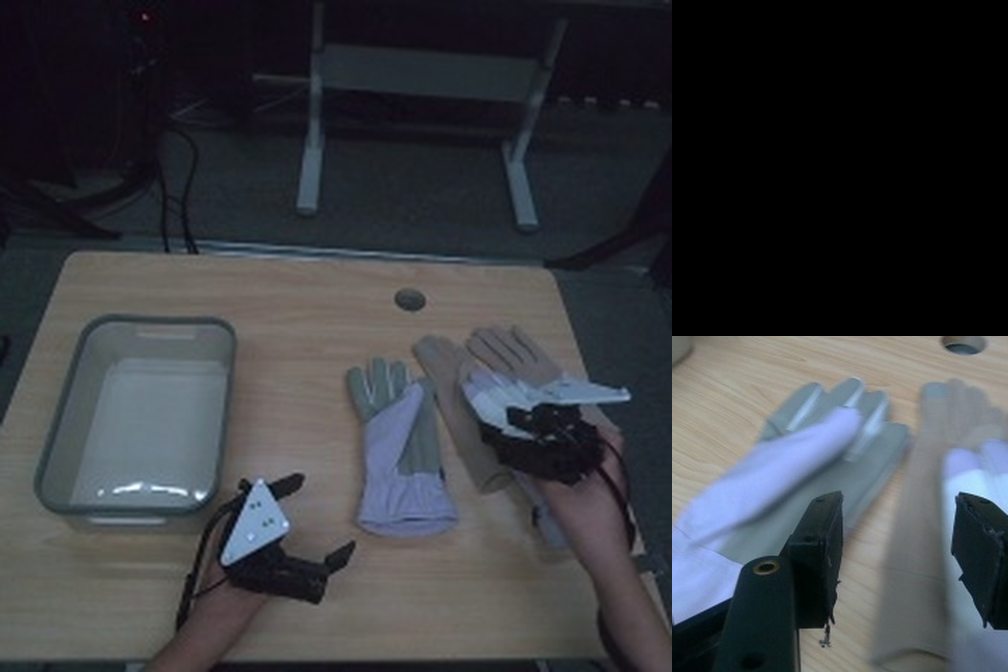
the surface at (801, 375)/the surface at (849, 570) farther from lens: The surface at (801, 375)
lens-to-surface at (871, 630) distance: 183 millimetres
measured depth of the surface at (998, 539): 70 millimetres
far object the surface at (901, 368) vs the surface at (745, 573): The surface at (901, 368)
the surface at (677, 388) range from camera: 328 millimetres
